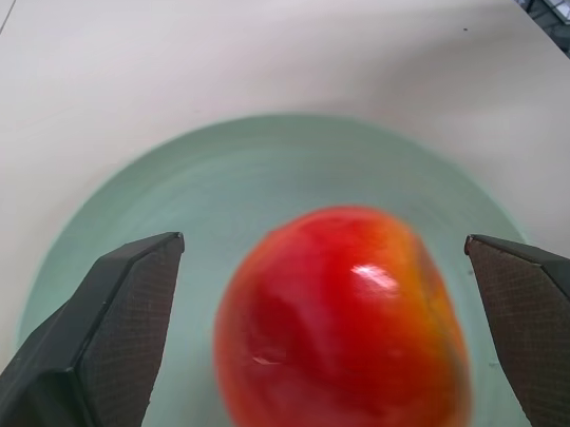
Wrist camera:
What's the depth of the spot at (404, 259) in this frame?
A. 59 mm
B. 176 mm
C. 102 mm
C
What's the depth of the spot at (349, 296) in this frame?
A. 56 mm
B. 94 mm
B
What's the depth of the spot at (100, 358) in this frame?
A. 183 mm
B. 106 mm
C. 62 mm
C
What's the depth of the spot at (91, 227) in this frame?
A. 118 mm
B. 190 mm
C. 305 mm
B
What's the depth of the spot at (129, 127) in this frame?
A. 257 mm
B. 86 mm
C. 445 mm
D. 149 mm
A
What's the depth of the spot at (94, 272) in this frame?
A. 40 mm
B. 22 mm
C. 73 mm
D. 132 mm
C
